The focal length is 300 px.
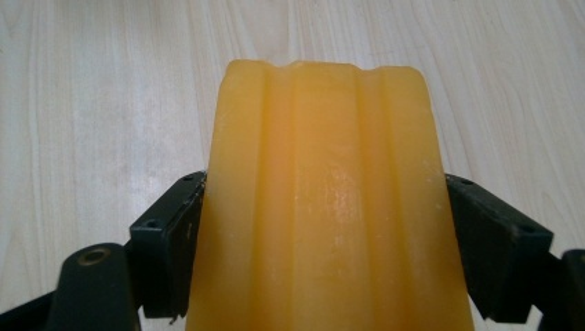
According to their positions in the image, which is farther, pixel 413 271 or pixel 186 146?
pixel 186 146

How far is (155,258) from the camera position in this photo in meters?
0.064

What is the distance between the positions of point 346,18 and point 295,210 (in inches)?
8.05

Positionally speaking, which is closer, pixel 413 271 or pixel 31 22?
pixel 413 271

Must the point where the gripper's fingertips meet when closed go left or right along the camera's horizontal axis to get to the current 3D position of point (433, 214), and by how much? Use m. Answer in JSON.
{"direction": "right", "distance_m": 0.029}

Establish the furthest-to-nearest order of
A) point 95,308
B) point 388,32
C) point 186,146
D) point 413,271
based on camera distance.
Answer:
point 388,32
point 186,146
point 413,271
point 95,308

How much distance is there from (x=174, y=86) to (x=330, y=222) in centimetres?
18.0

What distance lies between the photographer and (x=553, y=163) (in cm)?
22.1

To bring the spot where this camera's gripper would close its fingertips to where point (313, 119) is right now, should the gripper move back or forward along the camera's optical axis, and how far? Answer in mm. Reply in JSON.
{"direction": "back", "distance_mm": 26}

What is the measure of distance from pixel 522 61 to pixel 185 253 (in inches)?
11.23

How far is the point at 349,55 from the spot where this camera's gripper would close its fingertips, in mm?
149

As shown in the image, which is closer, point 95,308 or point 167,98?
point 95,308

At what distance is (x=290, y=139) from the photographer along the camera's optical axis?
85mm

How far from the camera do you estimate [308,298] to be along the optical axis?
0.071 m

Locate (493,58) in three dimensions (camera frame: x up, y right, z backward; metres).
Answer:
(0.084, 0.159, -0.235)

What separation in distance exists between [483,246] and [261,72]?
7.6 centimetres

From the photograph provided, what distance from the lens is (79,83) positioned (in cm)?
20.8

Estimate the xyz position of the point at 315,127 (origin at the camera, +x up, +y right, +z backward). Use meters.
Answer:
(0.011, 0.007, -0.085)

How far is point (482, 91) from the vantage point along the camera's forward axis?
22.9 centimetres

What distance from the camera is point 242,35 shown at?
0.225 metres

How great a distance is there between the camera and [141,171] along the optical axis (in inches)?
7.84

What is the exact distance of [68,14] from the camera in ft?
0.716

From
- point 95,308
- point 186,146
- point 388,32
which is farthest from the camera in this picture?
point 388,32

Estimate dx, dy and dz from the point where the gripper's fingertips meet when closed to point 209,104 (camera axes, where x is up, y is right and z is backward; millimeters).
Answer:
(50, -67, -100)

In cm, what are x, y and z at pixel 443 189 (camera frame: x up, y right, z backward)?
(-0.7, 4.2, -8.2)

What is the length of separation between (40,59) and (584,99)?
40.6 centimetres
